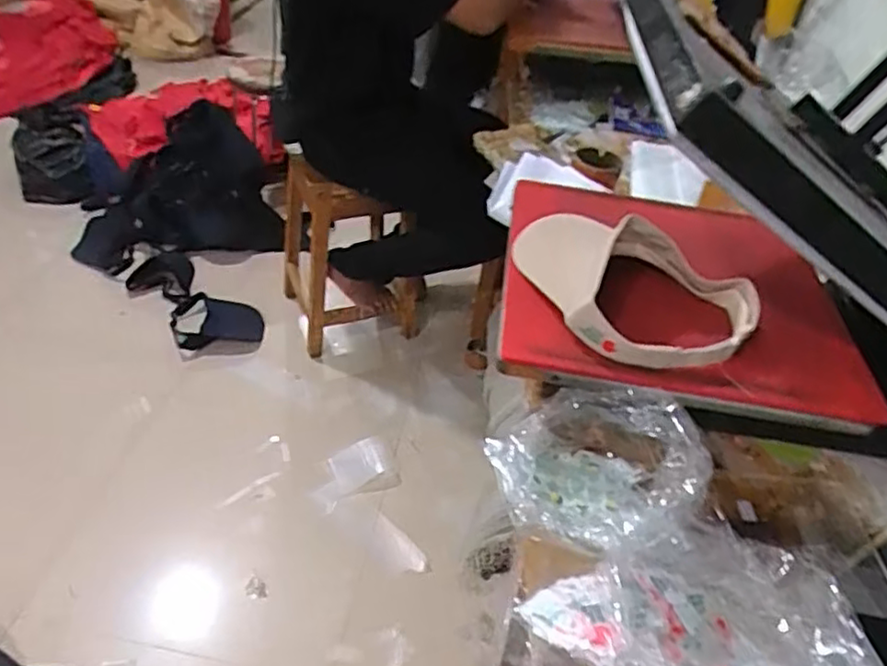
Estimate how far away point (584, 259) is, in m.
0.660
